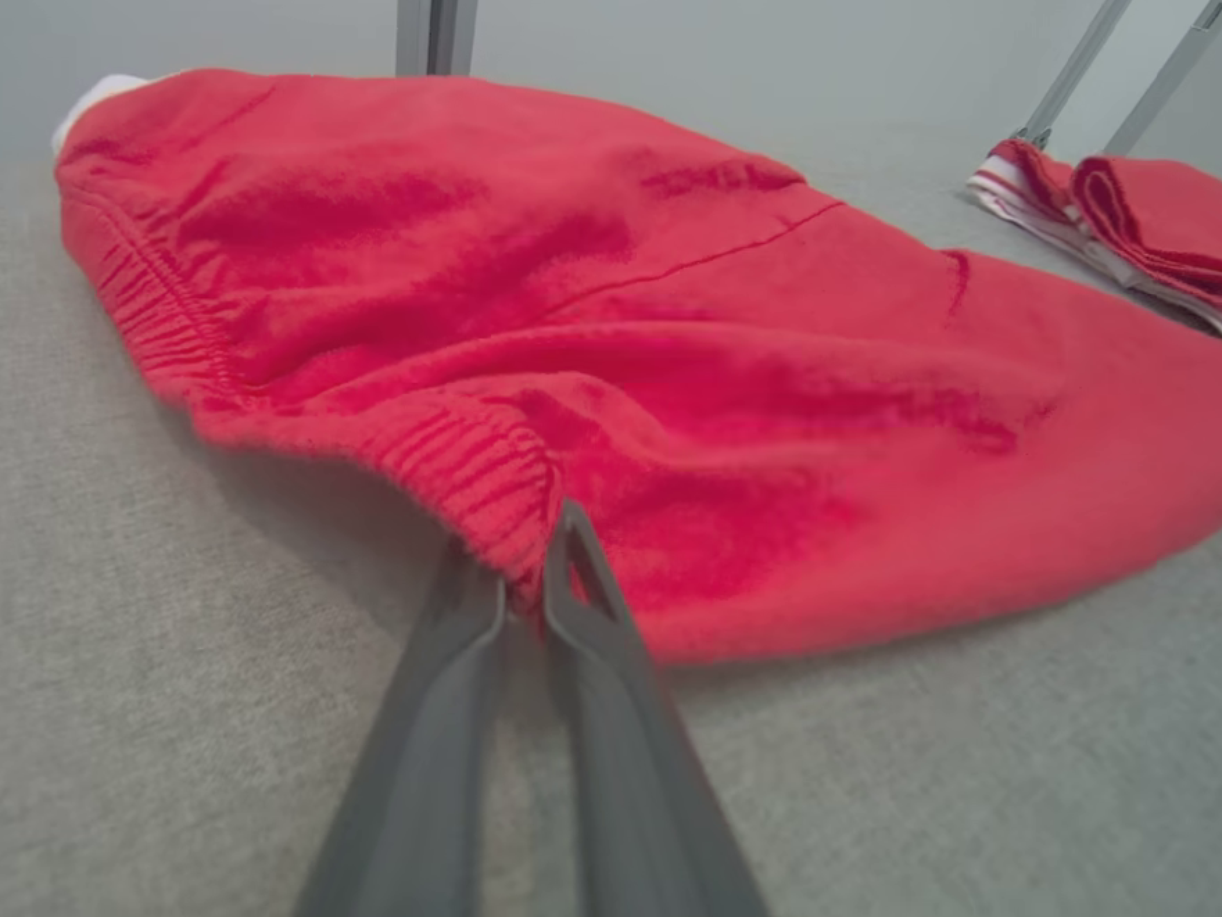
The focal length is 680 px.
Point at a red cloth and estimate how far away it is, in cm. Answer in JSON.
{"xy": [452, 280], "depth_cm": 15.3}
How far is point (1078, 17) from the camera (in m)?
0.874
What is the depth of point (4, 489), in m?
0.130
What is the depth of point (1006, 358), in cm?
19.8
